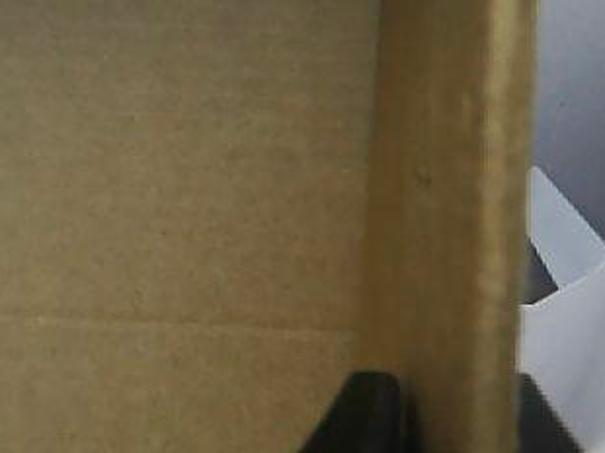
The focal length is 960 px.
Input: Quick one: depth of the spot at pixel <133, 364> (inches)?
Output: 7.5 inches or so.
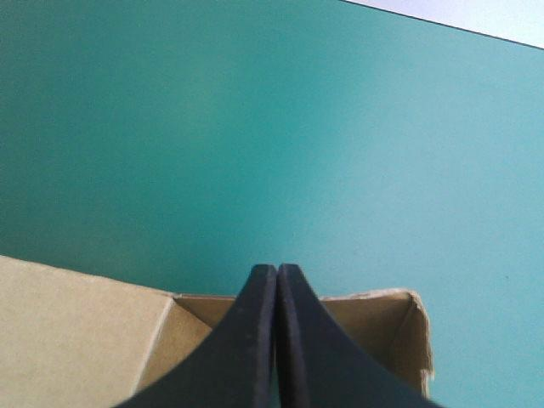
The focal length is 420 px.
Input: Quick one: depth of the spot at pixel <99, 99> (inches)?
Output: 17.9 inches or so.
